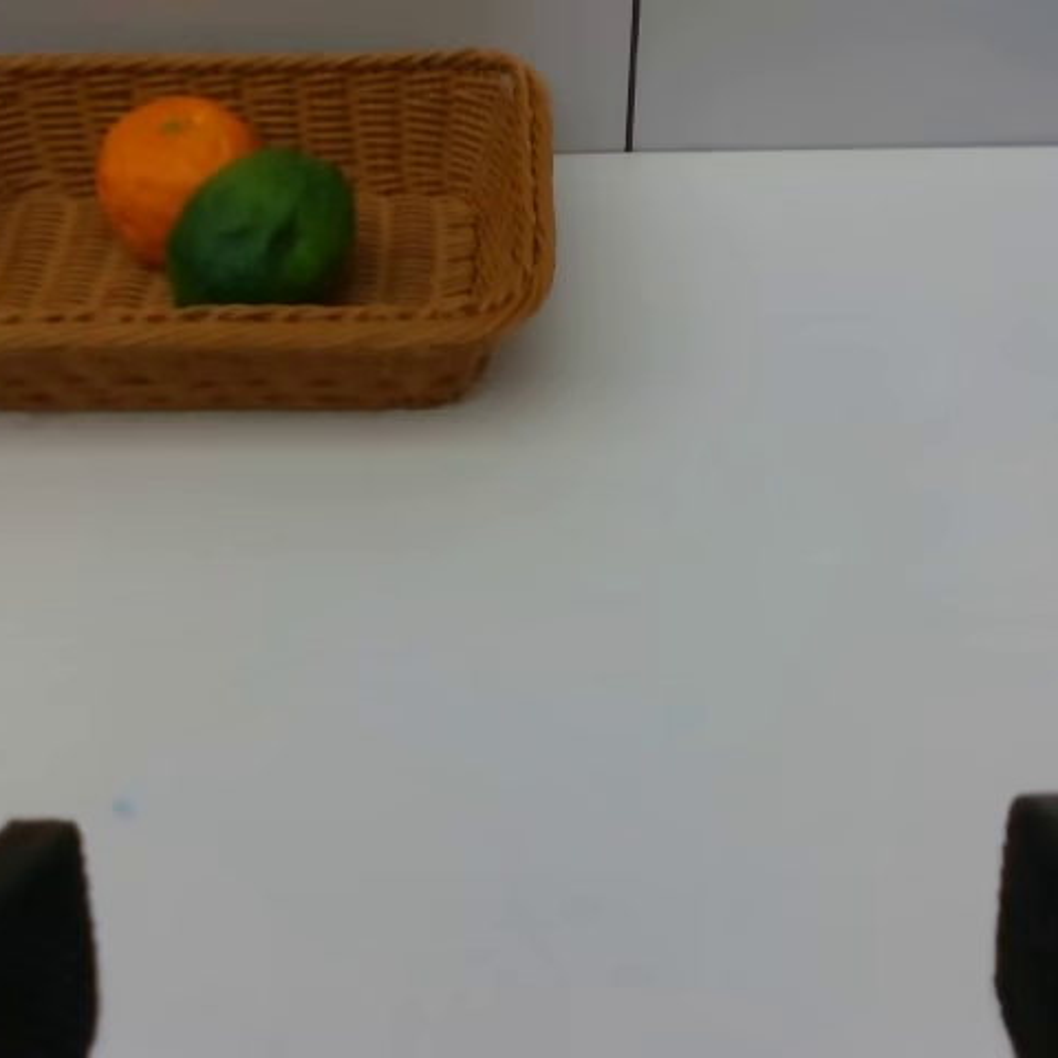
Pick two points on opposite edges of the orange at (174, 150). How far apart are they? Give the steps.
True size ≈ 6.9 cm
Endpoints: (113, 224), (214, 102)
Size in pixels = √((214 − 113)² + (224 − 102)²) = 158 px
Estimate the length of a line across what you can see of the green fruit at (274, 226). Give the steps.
True size ≈ 7.1 cm
Endpoints: (174, 229), (355, 225)
Size in pixels = √((355 − 174)² + (229 − 225)²) = 181 px
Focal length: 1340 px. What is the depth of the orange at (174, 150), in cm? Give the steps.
Depth = focal length × true size ÷ size in pixels = 1340 × 6.9 ÷ 158 = 58.5 cm
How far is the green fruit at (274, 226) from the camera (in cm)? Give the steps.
Depth = focal length × true size ÷ size in pixels = 1340 × 7.1 ÷ 181 = 52.6 cm
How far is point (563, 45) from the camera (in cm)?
63.6
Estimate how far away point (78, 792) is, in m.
0.432
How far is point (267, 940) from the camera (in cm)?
39.7
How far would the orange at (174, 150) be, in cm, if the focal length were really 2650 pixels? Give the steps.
Depth = focal length × true size ÷ size in pixels = 2650 × 6.9 ÷ 158 = 115.7 cm
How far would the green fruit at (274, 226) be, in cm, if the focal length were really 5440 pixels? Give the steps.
Depth = focal length × true size ÷ size in pixels = 5440 × 7.1 ÷ 181 = 213.4 cm
